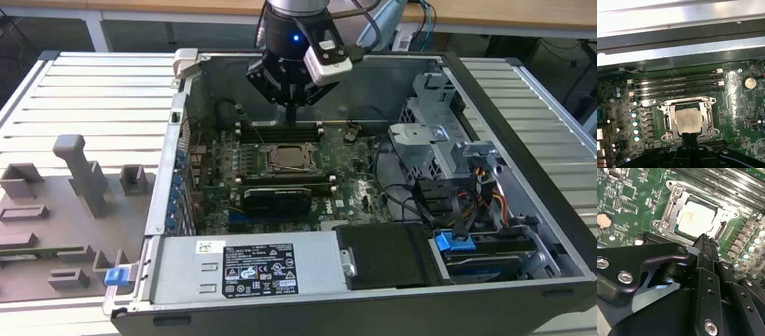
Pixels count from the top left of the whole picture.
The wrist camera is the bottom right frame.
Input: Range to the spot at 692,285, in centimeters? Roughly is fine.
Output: 9 cm, roughly.
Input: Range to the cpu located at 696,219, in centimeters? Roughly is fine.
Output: 22 cm, roughly.
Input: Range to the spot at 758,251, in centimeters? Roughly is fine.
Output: 25 cm, roughly.
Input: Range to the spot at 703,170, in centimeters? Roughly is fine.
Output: 20 cm, roughly.
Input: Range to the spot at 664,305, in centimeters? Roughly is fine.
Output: 7 cm, roughly.
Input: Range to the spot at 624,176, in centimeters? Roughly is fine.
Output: 21 cm, roughly.
